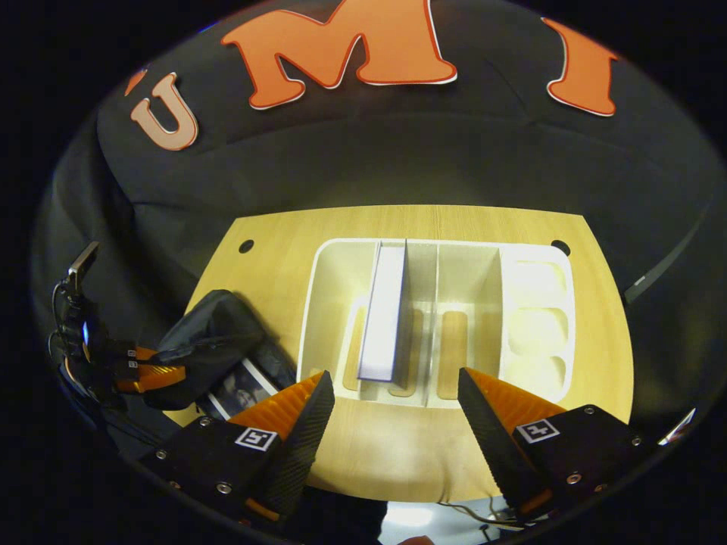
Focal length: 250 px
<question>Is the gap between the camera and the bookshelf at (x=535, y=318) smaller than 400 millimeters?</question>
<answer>Yes.</answer>
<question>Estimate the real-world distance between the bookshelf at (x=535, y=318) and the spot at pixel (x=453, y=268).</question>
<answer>~143 millimeters.</answer>
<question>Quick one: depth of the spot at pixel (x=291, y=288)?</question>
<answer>~526 millimeters.</answer>
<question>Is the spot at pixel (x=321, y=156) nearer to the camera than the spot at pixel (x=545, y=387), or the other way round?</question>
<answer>The spot at pixel (x=545, y=387).</answer>
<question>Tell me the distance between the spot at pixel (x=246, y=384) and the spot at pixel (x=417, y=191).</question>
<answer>~580 millimeters.</answer>
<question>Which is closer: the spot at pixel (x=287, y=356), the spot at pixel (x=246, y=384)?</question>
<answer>The spot at pixel (x=246, y=384).</answer>
